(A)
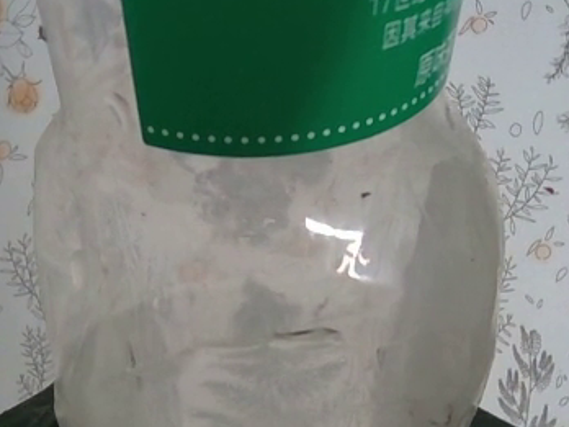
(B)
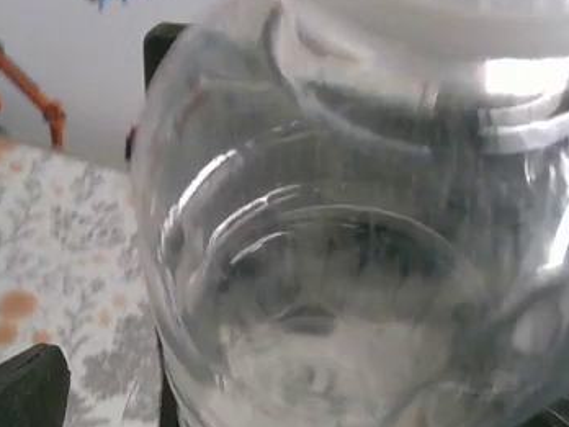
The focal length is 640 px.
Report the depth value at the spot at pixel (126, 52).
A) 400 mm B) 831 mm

B)

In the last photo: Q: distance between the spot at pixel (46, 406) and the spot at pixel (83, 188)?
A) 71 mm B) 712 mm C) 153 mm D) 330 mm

B)

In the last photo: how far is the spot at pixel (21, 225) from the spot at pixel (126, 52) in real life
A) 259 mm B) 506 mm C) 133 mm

A)

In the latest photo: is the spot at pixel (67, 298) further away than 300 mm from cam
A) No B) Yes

B)

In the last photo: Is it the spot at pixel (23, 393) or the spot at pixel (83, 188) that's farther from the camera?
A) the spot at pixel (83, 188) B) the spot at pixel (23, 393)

A)

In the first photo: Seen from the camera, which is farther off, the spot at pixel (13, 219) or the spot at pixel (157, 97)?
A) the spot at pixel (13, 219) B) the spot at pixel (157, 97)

A)

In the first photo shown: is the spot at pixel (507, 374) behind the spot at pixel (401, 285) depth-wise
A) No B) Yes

B)

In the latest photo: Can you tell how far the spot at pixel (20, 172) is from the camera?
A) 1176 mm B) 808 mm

B)

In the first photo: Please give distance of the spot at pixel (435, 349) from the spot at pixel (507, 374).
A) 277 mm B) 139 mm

A)

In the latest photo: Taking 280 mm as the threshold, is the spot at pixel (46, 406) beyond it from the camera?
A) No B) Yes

A)

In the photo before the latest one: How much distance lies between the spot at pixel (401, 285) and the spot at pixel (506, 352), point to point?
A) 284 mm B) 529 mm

A)

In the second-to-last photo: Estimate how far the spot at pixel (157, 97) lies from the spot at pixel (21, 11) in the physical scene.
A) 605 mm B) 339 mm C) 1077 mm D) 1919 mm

B)

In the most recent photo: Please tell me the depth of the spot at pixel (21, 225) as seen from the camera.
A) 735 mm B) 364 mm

A)

